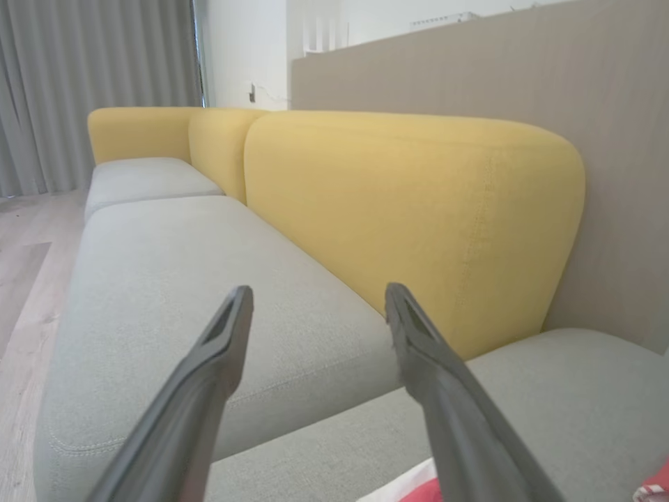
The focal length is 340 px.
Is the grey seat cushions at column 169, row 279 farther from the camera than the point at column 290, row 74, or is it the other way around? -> That's the point at column 290, row 74.
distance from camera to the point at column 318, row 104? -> About 57.3 inches from the camera.
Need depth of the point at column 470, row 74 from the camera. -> Roughly 32.3 inches from the viewpoint.
